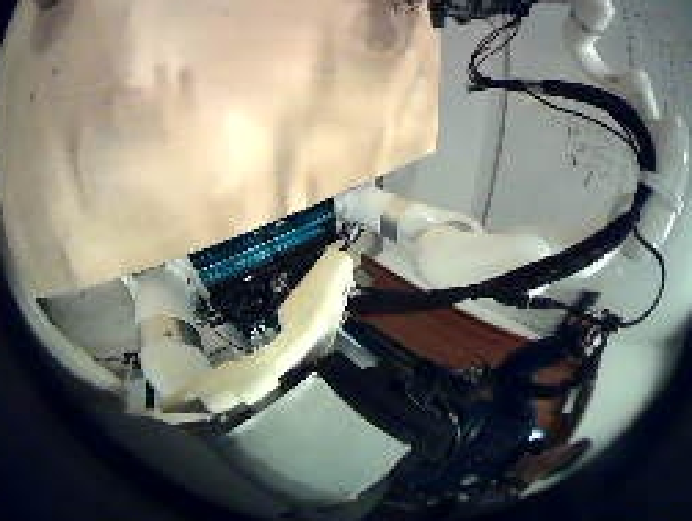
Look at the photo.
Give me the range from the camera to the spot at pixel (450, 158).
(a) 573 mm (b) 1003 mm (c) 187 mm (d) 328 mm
b

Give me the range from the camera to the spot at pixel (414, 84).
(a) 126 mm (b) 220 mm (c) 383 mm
c

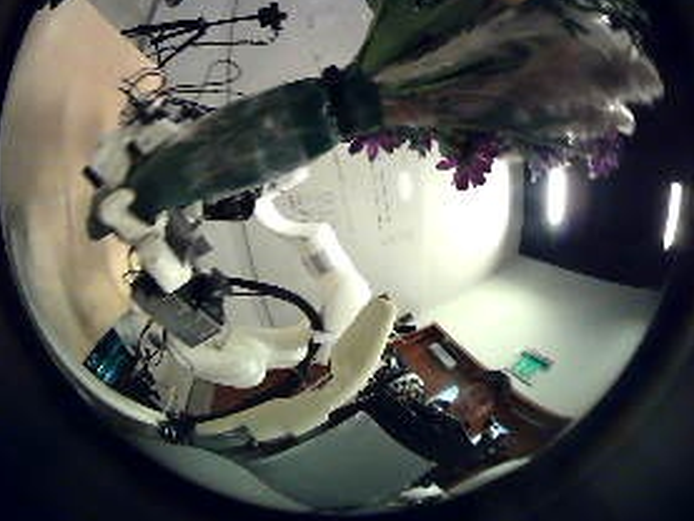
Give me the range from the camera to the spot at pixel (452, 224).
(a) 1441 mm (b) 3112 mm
a

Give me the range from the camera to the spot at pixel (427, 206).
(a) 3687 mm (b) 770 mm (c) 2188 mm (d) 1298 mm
d

